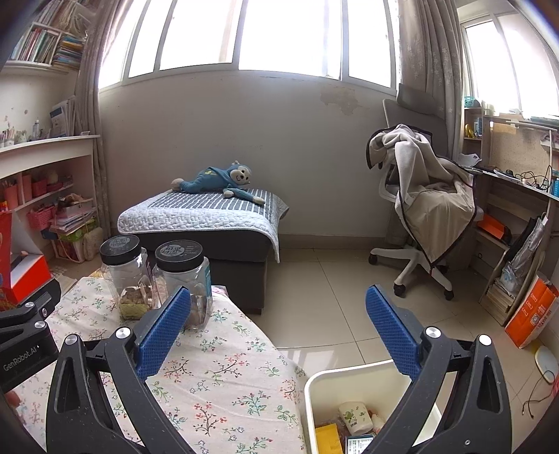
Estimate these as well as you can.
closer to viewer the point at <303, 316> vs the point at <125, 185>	the point at <303, 316>
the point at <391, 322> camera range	8.3 cm
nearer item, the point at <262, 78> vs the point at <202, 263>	the point at <202, 263>
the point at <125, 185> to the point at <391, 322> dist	149.0 cm
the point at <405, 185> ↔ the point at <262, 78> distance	91.7 cm
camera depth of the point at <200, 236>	61.8 cm
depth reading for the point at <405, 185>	73.9 cm
